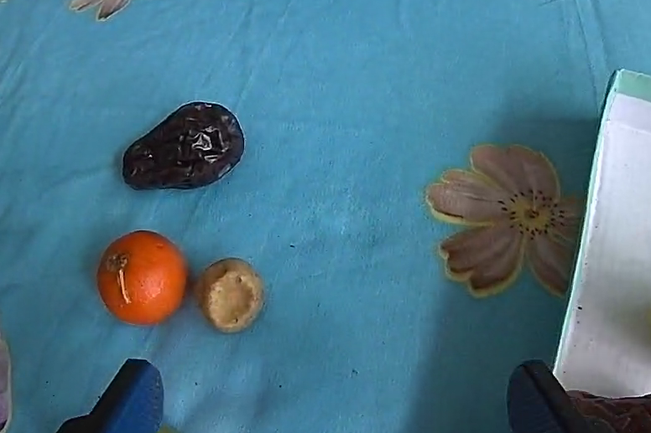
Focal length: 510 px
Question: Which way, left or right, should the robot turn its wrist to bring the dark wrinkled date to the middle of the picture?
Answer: left

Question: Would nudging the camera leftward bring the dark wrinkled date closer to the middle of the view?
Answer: yes

